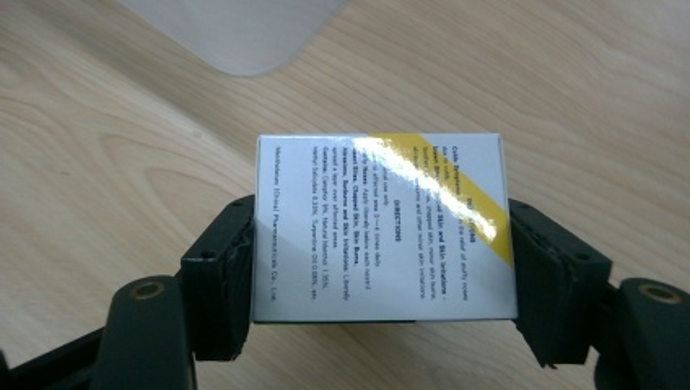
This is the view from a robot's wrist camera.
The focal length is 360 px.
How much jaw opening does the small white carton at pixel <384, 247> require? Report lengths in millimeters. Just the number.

61

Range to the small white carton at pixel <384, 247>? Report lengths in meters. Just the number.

0.084

